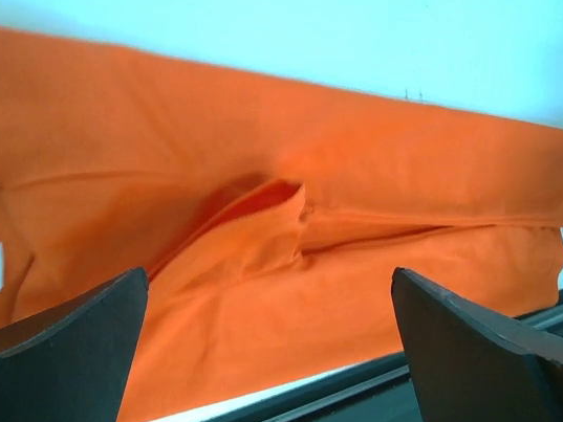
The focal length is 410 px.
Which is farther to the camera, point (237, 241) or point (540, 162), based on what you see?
point (540, 162)

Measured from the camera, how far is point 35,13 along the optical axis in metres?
0.204

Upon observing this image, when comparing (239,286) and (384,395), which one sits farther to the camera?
(384,395)

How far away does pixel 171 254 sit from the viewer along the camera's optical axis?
0.247 m

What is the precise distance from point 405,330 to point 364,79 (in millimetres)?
219

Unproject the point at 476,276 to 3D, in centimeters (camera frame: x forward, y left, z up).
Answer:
(42.1, -19.9, -6.8)

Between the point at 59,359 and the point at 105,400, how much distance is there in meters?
0.030

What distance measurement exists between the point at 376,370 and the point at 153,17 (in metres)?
0.342

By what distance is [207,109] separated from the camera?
25.1 cm

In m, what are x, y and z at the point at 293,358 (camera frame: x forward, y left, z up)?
(0.322, -0.009, -0.117)

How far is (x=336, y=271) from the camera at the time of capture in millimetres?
321

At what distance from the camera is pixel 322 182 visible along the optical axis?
302 millimetres

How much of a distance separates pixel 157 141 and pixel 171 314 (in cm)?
10.8

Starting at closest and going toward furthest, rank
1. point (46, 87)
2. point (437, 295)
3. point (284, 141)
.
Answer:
point (437, 295)
point (46, 87)
point (284, 141)

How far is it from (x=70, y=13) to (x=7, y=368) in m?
0.202

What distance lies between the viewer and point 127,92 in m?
0.227

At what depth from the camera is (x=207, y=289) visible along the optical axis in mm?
268

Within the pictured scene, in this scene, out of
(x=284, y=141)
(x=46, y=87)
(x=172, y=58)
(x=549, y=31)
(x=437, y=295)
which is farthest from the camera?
(x=549, y=31)

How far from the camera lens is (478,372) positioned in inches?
3.37

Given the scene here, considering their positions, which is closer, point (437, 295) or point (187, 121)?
point (437, 295)

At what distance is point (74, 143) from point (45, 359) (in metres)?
0.164

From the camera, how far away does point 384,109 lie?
1.038 feet

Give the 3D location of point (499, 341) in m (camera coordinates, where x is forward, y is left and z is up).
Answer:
(0.081, -0.043, -0.026)
